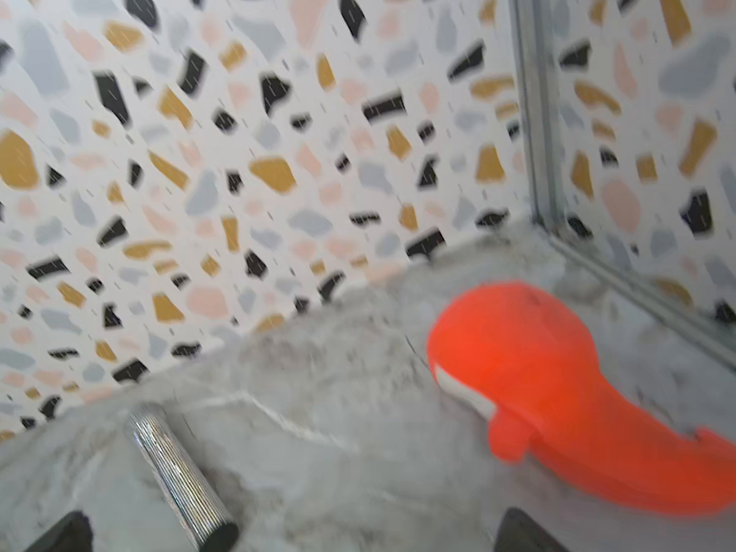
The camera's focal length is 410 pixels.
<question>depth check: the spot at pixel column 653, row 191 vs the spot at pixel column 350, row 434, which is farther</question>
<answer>the spot at pixel column 653, row 191</answer>
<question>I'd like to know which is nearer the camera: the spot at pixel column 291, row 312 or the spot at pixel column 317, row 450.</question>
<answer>the spot at pixel column 317, row 450</answer>
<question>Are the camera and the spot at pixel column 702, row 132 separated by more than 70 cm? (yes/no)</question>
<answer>no</answer>
